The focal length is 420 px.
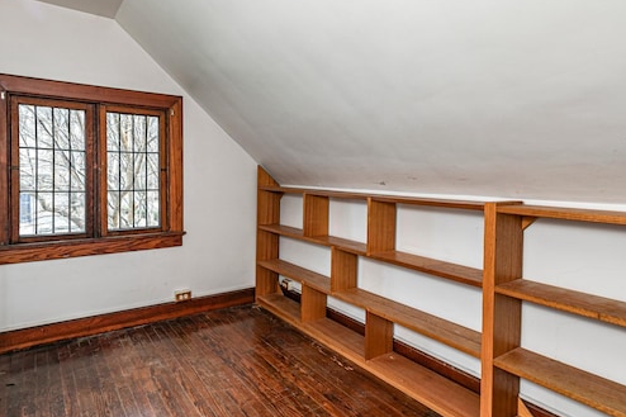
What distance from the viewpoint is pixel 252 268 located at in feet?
13.8

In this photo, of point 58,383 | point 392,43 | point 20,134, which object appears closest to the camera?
point 392,43

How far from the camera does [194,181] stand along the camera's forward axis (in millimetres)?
3799

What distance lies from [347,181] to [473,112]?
147 centimetres

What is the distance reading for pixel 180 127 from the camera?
367 centimetres

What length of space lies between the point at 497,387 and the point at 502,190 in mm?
1012

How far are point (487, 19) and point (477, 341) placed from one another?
167cm

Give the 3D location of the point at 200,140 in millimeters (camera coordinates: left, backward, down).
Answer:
(1028, -3802, -625)

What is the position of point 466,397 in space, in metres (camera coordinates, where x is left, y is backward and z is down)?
(-0.87, -2.39, 1.08)

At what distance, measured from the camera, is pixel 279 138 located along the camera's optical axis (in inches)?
128

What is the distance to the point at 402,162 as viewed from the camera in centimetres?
253

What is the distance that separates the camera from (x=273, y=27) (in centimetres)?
213

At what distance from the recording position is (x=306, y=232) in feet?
11.6

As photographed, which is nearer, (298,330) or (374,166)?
(374,166)

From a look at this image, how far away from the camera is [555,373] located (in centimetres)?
199

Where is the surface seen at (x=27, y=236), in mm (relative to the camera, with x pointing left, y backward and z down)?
(2148, -3084, 210)

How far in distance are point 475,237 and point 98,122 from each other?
294 centimetres

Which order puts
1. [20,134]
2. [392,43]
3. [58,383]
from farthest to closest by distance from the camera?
1. [20,134]
2. [58,383]
3. [392,43]

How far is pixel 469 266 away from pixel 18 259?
123 inches

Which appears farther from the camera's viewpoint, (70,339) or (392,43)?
(70,339)

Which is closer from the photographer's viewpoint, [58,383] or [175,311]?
[58,383]

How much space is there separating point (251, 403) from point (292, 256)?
1843 mm

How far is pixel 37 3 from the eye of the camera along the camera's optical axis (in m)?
3.01
